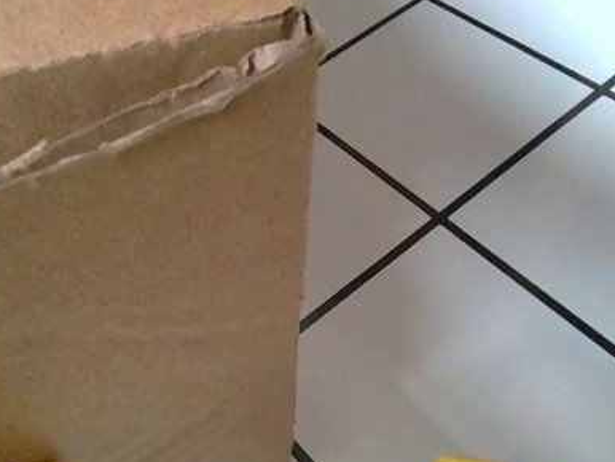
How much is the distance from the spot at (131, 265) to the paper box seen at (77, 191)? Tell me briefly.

Close to 1.4 centimetres.

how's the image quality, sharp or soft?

It's a bit soft and grainy, though the main edges are still easy to make out.

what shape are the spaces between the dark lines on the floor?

They're four-sided tiles, seen at an angle so they look like diamonds.

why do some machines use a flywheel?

A flywheel stores rotational energy and smooths out changes in speed.

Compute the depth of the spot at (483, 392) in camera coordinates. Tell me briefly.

I'd estimate 20.6 centimetres.

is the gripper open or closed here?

Can't tell from this view

